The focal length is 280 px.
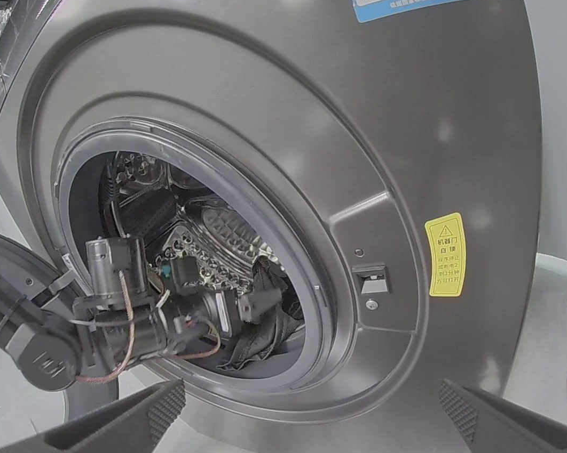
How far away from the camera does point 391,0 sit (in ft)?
0.29

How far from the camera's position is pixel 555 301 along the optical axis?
0.49m

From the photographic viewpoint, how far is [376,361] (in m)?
0.20

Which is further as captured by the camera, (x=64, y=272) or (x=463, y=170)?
(x=64, y=272)

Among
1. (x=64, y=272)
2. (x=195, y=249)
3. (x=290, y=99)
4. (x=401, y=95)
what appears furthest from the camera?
(x=195, y=249)

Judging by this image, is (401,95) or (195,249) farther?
(195,249)

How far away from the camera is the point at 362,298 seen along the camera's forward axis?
179 millimetres

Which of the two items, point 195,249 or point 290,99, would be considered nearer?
point 290,99

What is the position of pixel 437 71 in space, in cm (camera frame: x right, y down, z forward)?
(6.3, -6.6, 9.7)

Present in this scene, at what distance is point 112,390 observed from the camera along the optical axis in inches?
14.07

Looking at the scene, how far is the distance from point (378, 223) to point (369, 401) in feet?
0.66

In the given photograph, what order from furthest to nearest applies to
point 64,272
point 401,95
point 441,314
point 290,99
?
1. point 64,272
2. point 441,314
3. point 290,99
4. point 401,95

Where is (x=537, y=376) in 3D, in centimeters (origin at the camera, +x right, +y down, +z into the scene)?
(51.6, 30.4, 37.7)

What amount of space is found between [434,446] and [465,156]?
35.4cm

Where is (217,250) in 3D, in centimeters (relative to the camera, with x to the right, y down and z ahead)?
(-15.4, 5.4, 63.1)

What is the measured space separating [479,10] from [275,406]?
0.41m

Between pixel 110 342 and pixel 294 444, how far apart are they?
339 mm

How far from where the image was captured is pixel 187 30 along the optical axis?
0.13 meters

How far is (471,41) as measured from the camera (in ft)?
0.28

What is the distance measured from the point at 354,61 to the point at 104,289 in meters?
0.26

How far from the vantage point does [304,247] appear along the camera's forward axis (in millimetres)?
174

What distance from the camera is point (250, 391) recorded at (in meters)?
0.31

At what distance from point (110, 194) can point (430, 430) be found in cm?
46.4
